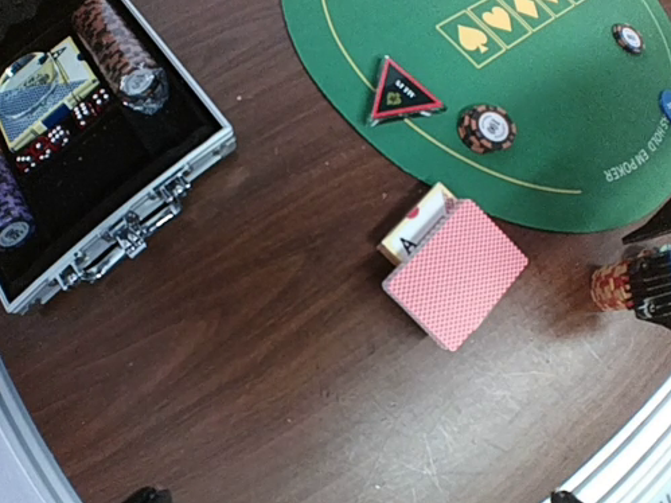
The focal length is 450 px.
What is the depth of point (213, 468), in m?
0.299
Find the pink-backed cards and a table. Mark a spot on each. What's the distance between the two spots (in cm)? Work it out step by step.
Pink-backed cards: pixel (457, 273), depth ≈ 29.9 cm
Table: pixel (245, 397), depth ≈ 30.9 cm
Gap in the image plane ≈ 17.1 cm
Depth gap = 30.9 - 29.9 = 1.0 cm
Straight-line distance = sqrt(gap in the image plane^2 + depth gap^2) = sqrt(17.1^2 + 1.0^2) = 17.1 cm
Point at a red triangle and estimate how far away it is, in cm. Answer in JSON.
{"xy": [400, 92], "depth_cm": 33.5}
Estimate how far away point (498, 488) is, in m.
0.323
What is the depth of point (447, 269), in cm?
29.9
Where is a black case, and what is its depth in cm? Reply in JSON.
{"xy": [110, 241], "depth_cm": 28.9}
